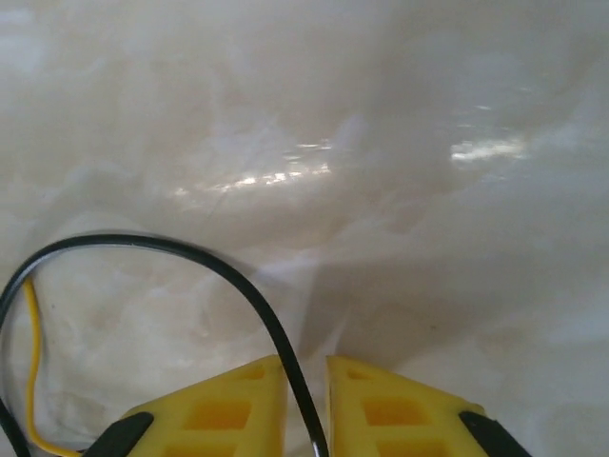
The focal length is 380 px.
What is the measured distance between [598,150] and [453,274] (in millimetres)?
36

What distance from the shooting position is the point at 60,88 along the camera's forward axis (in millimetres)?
87

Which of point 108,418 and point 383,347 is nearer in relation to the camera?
point 383,347

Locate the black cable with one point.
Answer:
(191, 255)

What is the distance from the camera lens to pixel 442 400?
6.8 centimetres

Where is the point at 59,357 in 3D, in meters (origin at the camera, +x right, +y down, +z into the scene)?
(-0.073, 0.037, 0.110)

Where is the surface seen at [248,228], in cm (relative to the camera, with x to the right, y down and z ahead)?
(-1.3, -0.1, 8.8)

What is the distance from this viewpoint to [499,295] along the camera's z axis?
0.08m

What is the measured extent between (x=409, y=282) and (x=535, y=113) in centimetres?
4.2

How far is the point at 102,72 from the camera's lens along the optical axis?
8.5cm

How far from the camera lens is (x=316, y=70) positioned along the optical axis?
0.250ft

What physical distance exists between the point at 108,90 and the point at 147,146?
1.5cm

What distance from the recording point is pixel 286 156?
8.2 cm

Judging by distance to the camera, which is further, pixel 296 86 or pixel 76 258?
pixel 76 258

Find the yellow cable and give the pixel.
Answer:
[33,362]

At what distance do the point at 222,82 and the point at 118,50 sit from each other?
2.5 cm

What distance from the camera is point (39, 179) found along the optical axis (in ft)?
0.31

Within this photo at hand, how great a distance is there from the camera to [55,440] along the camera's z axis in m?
0.12
